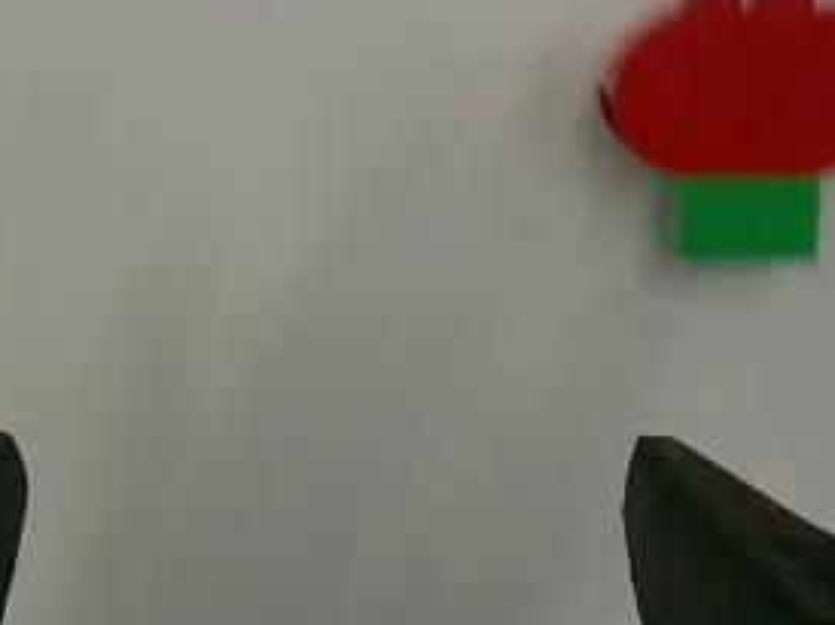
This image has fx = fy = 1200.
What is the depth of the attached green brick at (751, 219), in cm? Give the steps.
Physical size ≈ 3.4 cm
Endpoints: (668, 219), (818, 219)
Size in the image = 818 − 668 = 150 px
Depth = focal length × physical size / size in the image = 1200 × 3.4 / 150 = 27.2 cm
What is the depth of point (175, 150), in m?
0.313
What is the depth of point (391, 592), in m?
0.335
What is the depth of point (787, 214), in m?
0.272
